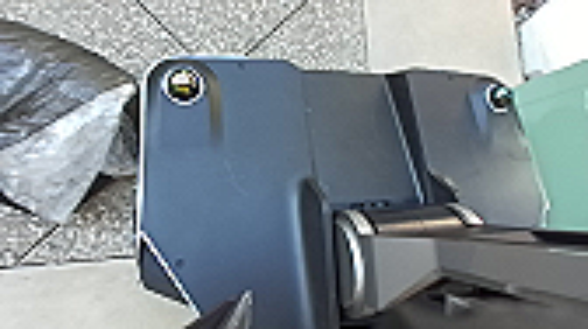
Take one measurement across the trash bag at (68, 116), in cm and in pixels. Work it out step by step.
True span ≈ 28.6 cm
Opposite edges: (68, 43), (68, 215)
Span in pixels = 215 − 43 = 172 px
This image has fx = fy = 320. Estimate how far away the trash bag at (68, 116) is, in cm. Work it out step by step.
Distance from the camera = focal length × true span / span in pixels = 320 × 28.6 / 172 = 53.2 cm
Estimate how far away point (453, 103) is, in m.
0.58
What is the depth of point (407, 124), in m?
0.57
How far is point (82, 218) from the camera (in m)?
0.64
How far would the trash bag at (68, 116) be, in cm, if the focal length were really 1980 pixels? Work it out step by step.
Distance from the camera = focal length × true span / span in pixels = 1980 × 28.6 / 172 = 329.2 cm
